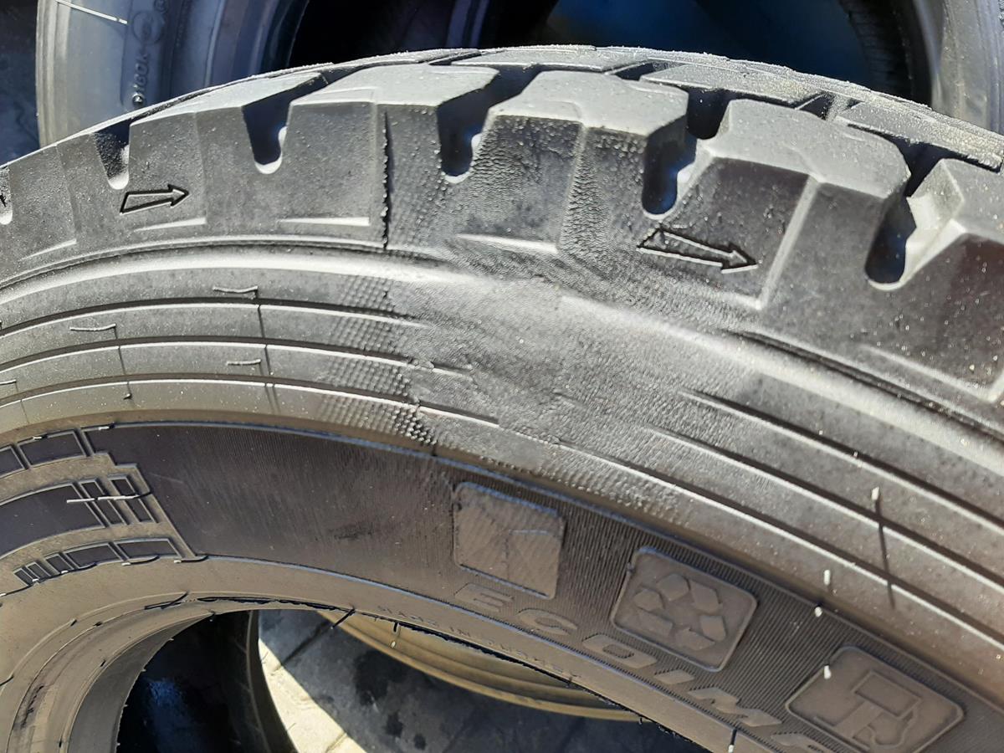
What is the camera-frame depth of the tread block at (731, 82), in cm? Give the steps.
Edges: (655, 71), (820, 92)
Physical span across the line of sight: about 5.2 cm
Span in the image = sqrt((820 - 655)^2 + (92 - 71)^2) = 166 px
Focal length: about 750 px
Distance = focal length * physical span / span in the image = 750 * 5.2 / 166 = 23.5 cm
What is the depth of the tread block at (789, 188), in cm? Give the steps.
Edges: (678, 174), (873, 243)
Physical span across the line of sight: about 5.3 cm
Span in the image = sqrt((873 - 678)^2 + (243 - 174)^2) = 207 px
Distance = focal length * physical span / span in the image = 750 * 5.3 / 207 = 19.2 cm
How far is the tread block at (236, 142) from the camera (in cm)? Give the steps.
Edges: (126, 215), (320, 74)
Physical span across the line of sight: about 7.9 cm
Span in the image = sqrt((320 - 126)^2 + (215 - 74)^2) = 240 px
Distance = focal length * physical span / span in the image = 750 * 7.9 / 240 = 24.7 cm
